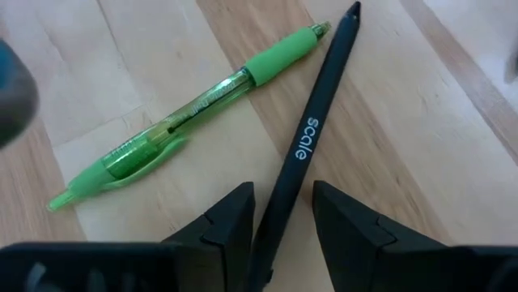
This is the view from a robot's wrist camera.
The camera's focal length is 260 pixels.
> If this photo were flipped top-to-bottom, which side of the green pen at (190, 109) would the black pen at (307, 150) be on: left or right?
Right.
> If the robot clears objects from left to right in the image, which does it pick first, the black pen at (307, 150) or the green pen at (190, 109)?
The green pen.
